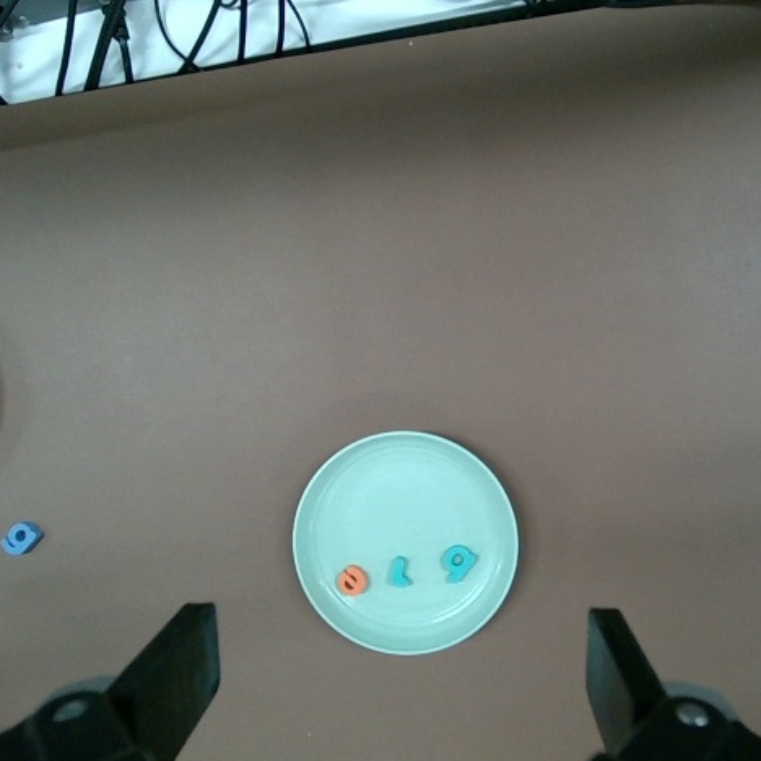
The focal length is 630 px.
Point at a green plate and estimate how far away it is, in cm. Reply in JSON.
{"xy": [412, 478], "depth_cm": 57.0}
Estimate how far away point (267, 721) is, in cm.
58.9
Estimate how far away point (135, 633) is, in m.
0.594
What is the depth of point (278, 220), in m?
0.573
